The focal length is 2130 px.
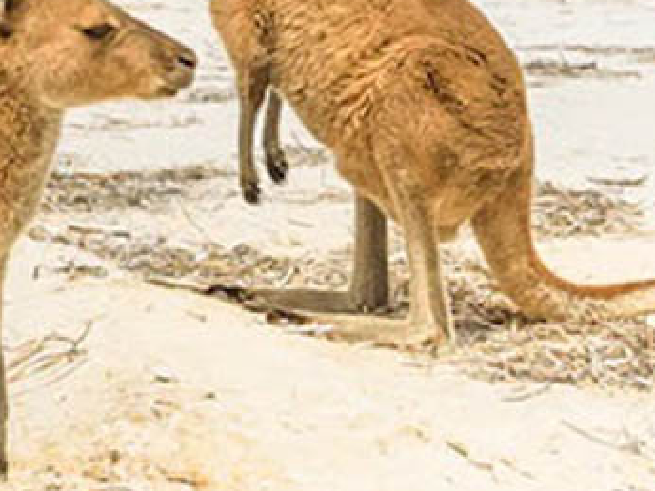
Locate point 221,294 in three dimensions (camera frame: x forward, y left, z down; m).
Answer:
(5.46, 0.27, 0.12)

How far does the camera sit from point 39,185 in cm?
308

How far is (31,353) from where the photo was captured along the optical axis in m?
4.68

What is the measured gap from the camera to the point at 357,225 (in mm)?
5351

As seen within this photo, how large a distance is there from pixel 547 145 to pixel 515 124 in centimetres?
364

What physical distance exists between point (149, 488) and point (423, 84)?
1.36 meters

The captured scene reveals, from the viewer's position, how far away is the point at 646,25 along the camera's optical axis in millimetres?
13720

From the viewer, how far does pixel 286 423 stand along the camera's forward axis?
14.1 feet

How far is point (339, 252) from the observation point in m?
6.38

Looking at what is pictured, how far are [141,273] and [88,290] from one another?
414 millimetres

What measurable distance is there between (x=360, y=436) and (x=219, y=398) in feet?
1.09

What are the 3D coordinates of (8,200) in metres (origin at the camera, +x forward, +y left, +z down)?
(3.01, 0.45, -0.06)

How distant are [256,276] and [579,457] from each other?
1842 mm

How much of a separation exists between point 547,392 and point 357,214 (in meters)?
0.90

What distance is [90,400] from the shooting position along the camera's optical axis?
14.3ft

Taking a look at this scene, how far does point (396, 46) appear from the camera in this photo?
4.89 metres

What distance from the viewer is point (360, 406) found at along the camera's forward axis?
4.45 metres

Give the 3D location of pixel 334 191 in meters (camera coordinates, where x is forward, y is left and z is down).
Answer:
(7.51, -0.01, -0.19)
